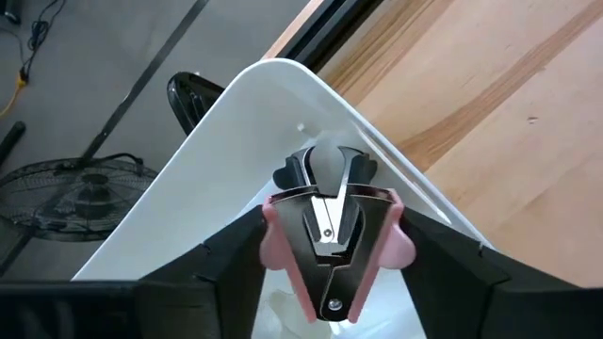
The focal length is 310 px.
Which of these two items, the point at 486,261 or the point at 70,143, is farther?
the point at 70,143

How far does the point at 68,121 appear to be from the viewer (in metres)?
1.891

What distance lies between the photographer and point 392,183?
16.9 centimetres

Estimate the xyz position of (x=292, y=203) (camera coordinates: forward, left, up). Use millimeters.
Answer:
(95, 3, -10)

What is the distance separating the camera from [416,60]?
7.00 inches

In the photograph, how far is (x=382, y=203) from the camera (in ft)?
0.303

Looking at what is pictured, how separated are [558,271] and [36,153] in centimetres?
265.7

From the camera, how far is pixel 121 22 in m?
1.780

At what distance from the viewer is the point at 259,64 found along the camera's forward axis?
0.403 feet

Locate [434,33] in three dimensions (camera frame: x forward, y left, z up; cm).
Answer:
(17.5, -7.6, 8.0)

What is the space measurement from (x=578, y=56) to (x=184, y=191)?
0.668 ft

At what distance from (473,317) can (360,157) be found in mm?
76

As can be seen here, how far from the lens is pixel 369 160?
135 mm

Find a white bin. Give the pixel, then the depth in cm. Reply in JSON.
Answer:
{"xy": [236, 141], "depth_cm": 15.2}

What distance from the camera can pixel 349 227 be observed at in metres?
0.094

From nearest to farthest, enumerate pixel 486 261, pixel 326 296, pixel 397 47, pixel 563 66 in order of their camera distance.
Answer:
pixel 486 261, pixel 326 296, pixel 563 66, pixel 397 47

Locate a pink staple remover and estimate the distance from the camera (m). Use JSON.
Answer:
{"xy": [329, 231], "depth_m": 0.094}

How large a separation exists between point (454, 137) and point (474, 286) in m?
0.119
